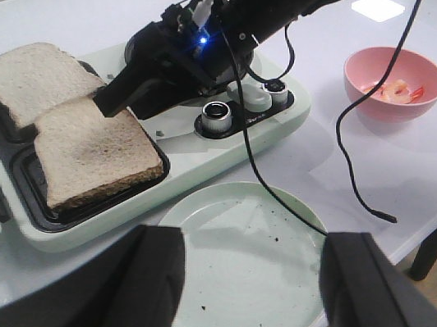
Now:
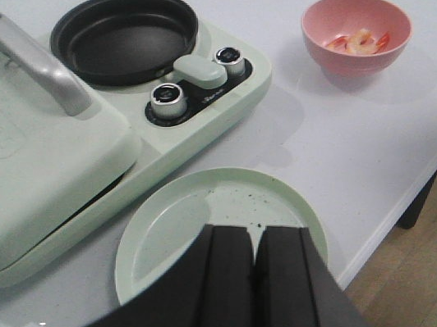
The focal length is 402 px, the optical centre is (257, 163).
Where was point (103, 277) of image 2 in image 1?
hidden
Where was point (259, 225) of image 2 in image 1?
[276, 239]
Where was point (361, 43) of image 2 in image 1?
[396, 92]
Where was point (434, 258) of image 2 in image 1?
out of view
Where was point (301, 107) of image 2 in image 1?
[332, 141]
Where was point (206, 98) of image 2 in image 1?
[249, 120]
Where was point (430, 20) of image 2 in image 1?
out of view
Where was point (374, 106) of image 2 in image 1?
[399, 152]
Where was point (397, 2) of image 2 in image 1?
[435, 61]
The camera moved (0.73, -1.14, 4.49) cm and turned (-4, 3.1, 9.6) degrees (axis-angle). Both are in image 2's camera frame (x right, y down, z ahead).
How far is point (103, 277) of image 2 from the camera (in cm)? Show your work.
Match in image 1: hidden, so can't triangulate
Depth ≈ 36.3 cm
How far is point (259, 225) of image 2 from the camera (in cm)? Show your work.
Match in image 1: (276, 239)
Lens distortion: small
Corrected for the turn = (276, 239) rotated by (4, -3.1, -9.6) degrees = (264, 208)
Parallax in y = 208 - 225 = -17 px
Pixels from centre = 208 - 163 = 45 px
Depth = (focal length · move down - pixels from centre · move ahead) / parallax = (402 · (-1.14) - 45 · 4.49) / (-17) = (-458.28 - 202.05) / (-17) = -660.33 / (-17) = 38.8 cm
